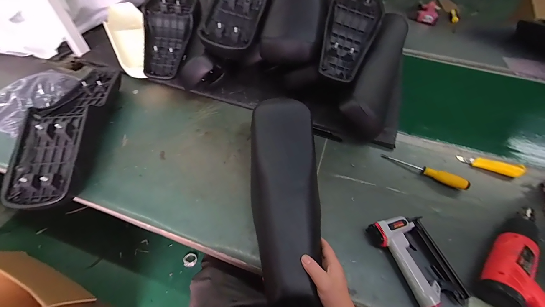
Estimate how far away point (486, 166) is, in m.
0.70
